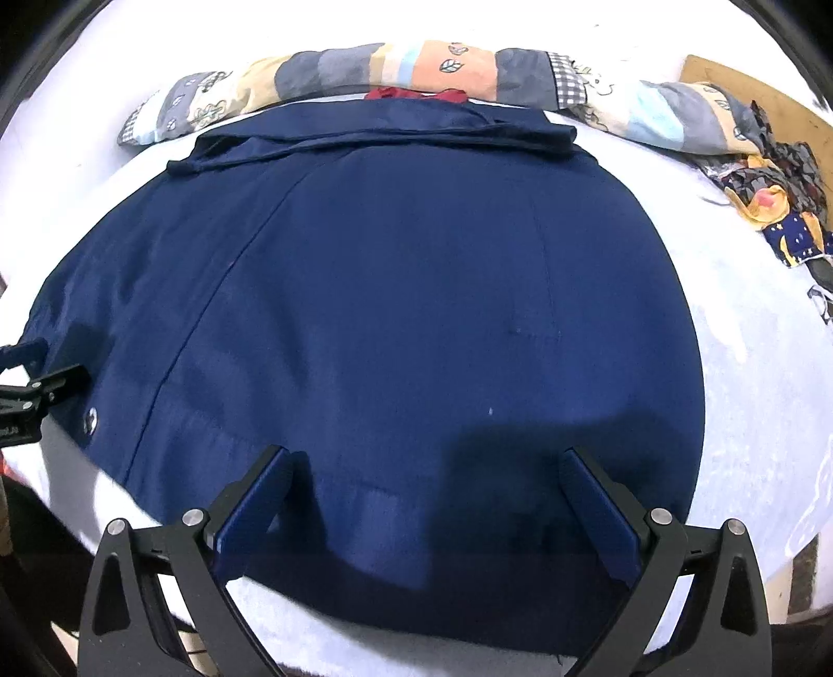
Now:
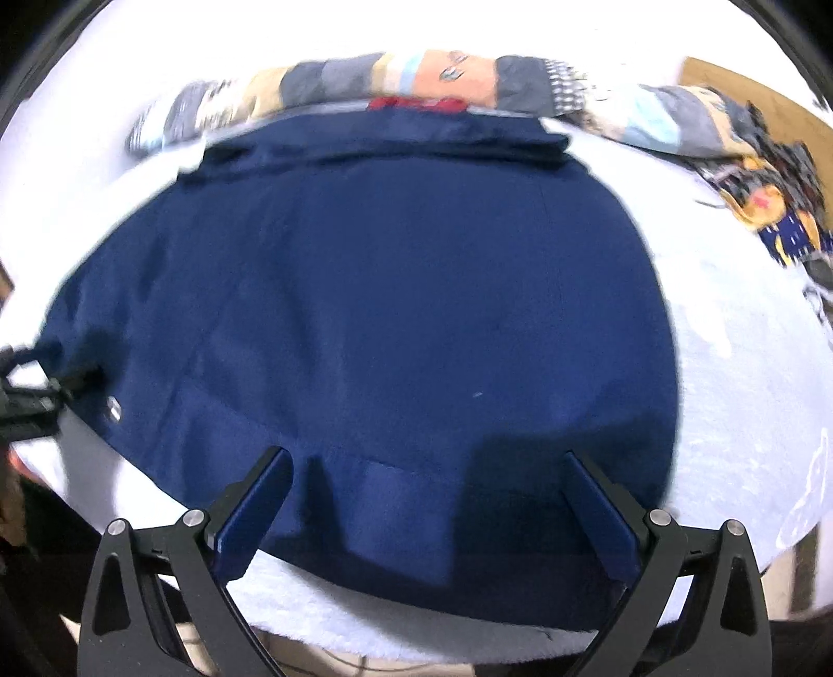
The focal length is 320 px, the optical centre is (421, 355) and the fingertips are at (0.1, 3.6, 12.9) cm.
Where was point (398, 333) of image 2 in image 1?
[399, 337]
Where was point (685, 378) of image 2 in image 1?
[706, 385]
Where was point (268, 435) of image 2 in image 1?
[252, 451]
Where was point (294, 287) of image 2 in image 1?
[284, 286]
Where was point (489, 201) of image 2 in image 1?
[496, 191]
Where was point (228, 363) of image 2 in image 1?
[210, 372]
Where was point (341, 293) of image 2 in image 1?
[335, 292]
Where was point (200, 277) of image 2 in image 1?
[184, 275]
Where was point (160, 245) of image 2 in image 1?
[145, 241]
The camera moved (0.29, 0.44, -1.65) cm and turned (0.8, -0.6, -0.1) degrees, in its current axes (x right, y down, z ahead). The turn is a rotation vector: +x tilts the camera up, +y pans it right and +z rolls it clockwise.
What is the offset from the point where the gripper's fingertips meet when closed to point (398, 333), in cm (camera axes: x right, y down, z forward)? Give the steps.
Match in image 1: (399, 337)
Lens distortion: small
Without the rotation = (399, 337) rotated by (-0.8, 0.6, 0.1) degrees = (402, 341)
Parallax in y = 341 - 333 = 8 px, too small to triangulate
Depth by eye ~ 14.2 cm
Right of the camera = (x - centre x) * depth / focal length = (398 - 421) * 14.2 / 320 = -1.0 cm
Down from the camera = (y - centre y) * depth / focal length = (333 - 355) * 14.2 / 320 = -1.0 cm
From the fingertips = (right, down, depth) - fingertips = (-1.0, -1.0, 14.2) - (0.1, 3.6, 12.9) = (-1.1, -4.6, 1.3) cm
Would the fingertips close on that exact spot? no
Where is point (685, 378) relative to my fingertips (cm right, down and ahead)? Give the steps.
Match in image 1: (706, 385)
Lens distortion: too large to triangulate
Depth by eye ~ 13.3 cm
Right of the camera ~ 14.8 cm
Down from the camera ~ 1.3 cm
From the fingertips = (right, down, depth) - fingertips = (14.8, 1.3, 13.3) - (0.1, 3.6, 12.9) = (14.7, -2.3, 0.4) cm
Would the fingertips close on that exact spot? no
